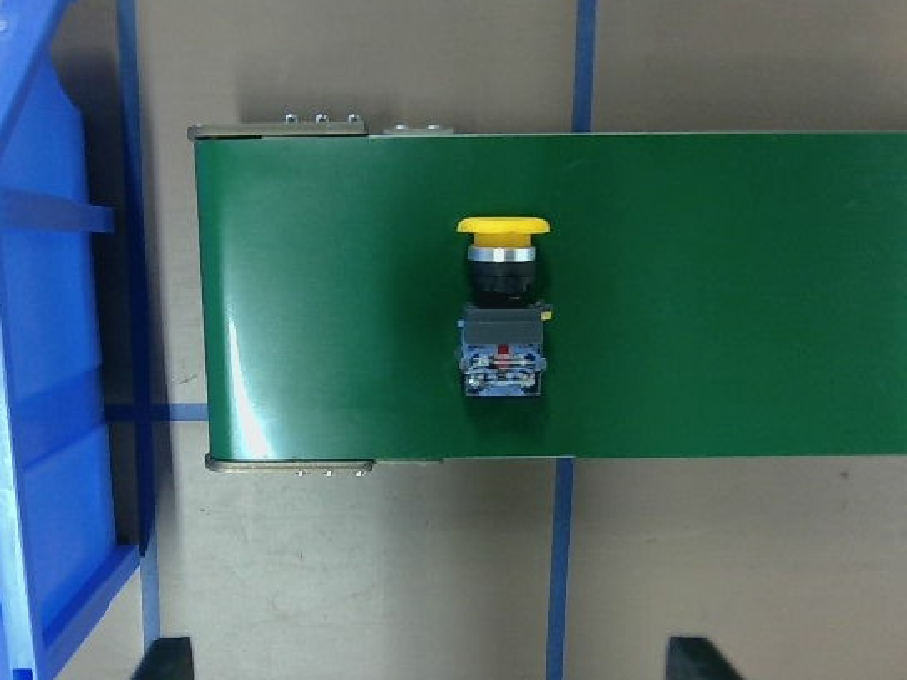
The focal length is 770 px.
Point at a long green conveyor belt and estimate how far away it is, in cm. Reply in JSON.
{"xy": [724, 271], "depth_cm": 35.8}
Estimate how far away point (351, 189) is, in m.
0.35
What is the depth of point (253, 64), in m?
0.41
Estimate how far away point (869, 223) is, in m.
0.35
